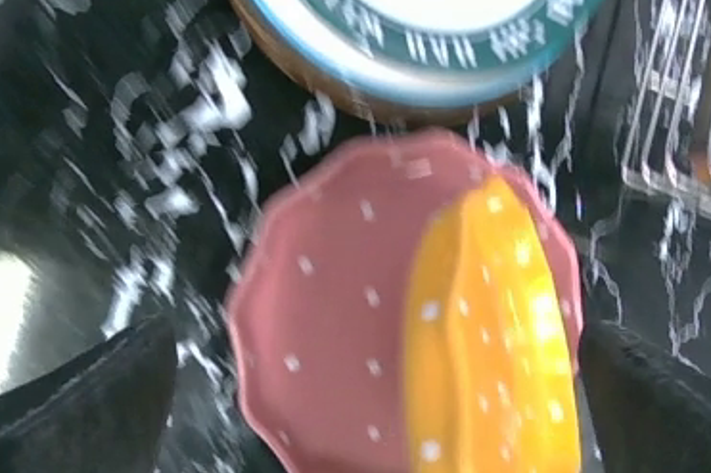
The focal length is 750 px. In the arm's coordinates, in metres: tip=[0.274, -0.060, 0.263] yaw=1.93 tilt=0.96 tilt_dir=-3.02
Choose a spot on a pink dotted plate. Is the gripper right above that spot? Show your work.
Pink dotted plate: pixel (317, 297)
Spot straight below the gripper: (247, 305)
Gap right in the image ≈ 0.037 m
Gap up in the image ≈ 0.004 m
Image right, in the arm's axes = (cos(yaw), sin(yaw)) = (cos(1.93), sin(1.93)) = (-0.352, 0.936)
Image up, in the arm's axes = (-sin(yaw), cos(yaw)) = (-0.936, -0.352)
Move = gap right · image right + gap up · image up = 0.037 · (-0.352, 0.936) + 0.004 · (-0.936, -0.352) = (-0.017, 0.033) m
New position = tip + move = (0.274, -0.060) + (-0.017, 0.033) = (0.257, -0.027) m
Length of the move = √((-0.017)² + 0.033²) = 0.037 m
Lined up (within 0.02 m)? 0.037 ≥ 0.02, so no
